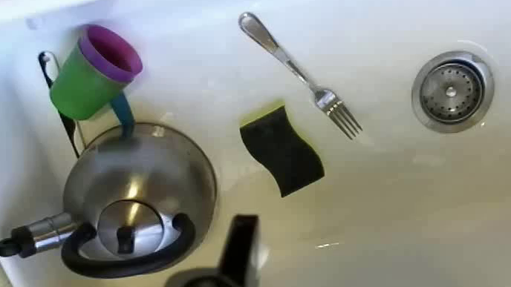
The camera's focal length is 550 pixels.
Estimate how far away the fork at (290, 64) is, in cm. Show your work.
Physical size ≈ 21.9 cm
Opposite edges: (240, 14), (359, 133)
Apparent size = √((359 − 240)² + (133 − 14)²) = 168 px
Depth = focal length × physical size ÷ apparent size = 550 × 21.9 ÷ 168 = 71.7 cm
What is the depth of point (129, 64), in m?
0.68
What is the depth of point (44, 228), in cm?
62.6
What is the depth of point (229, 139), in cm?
74.4
